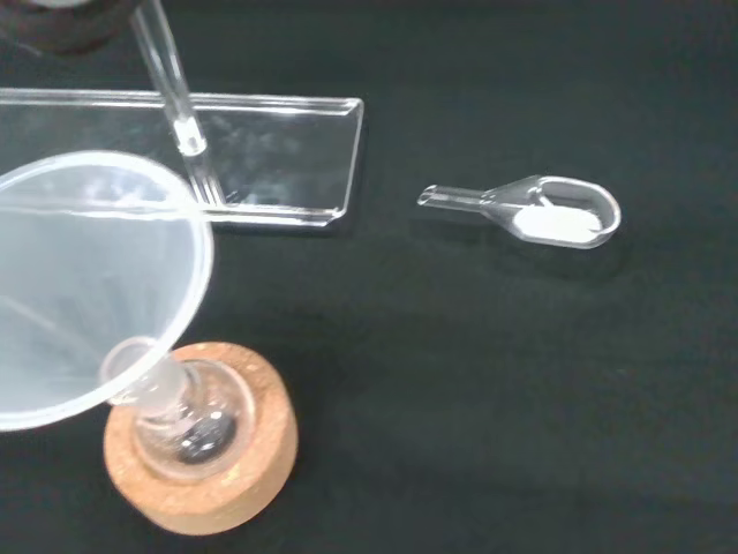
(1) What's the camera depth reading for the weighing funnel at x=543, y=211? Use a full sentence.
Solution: The distance from the camera to the weighing funnel at x=543, y=211 is 37.9 cm.
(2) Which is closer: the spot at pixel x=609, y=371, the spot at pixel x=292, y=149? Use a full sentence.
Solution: Looking at the spot at pixel x=609, y=371 and the spot at pixel x=292, y=149, the camera sits closer to the spot at pixel x=609, y=371.
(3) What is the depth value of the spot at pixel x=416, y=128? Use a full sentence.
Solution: The camera sees the spot at pixel x=416, y=128 at a depth of 44.3 cm.
